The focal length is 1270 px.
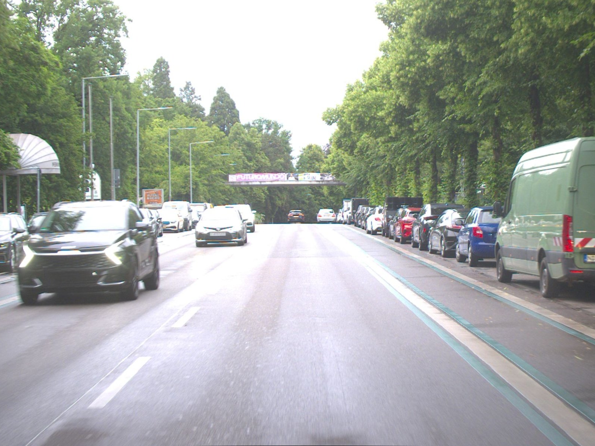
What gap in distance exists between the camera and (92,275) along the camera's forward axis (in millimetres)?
20122

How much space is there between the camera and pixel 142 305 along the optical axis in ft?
64.4

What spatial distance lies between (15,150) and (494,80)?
750 inches

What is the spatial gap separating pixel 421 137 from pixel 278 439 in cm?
6379

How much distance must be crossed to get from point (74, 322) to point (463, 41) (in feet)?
65.6

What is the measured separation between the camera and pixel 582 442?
27.4ft

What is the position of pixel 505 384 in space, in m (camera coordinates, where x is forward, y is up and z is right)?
(11.10, -1.39, 1.81)

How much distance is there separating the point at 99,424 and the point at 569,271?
12.7 metres

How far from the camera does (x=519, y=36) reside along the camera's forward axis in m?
33.0

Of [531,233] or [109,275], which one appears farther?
[531,233]

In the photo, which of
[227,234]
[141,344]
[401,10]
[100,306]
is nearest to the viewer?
[141,344]

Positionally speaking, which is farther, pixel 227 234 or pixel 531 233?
pixel 227 234

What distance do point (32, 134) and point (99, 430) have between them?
44832 mm

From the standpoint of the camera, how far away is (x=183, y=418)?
9.14 m

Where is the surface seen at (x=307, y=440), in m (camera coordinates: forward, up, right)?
(8.25, -1.40, 0.06)

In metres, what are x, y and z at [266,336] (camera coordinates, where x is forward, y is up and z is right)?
(14.73, -1.30, -0.36)

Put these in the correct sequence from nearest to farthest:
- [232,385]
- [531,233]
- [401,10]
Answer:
[232,385] → [531,233] → [401,10]

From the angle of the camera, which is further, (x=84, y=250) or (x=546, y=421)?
(x=84, y=250)

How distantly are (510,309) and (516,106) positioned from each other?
29.3m

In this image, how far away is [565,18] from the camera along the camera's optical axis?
31208 mm

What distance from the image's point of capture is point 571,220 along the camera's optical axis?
65.2ft

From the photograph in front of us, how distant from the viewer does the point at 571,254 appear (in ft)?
65.2

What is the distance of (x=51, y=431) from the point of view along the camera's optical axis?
8664 mm
